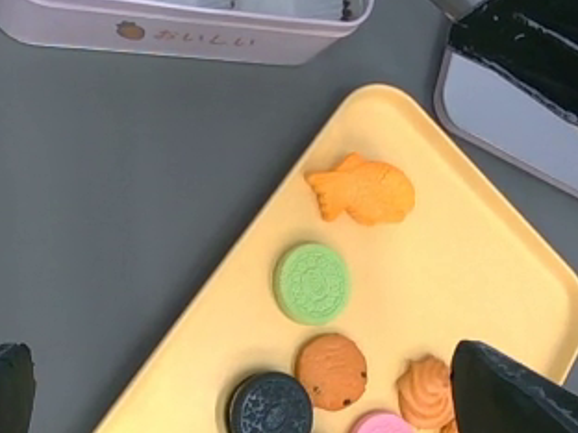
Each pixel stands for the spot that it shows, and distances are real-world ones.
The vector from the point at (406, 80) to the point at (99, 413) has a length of 10.4in.
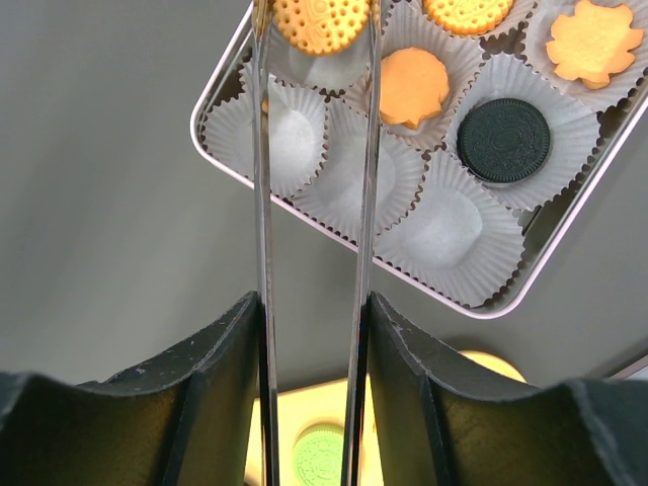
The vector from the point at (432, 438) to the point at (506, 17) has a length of 9.0in.
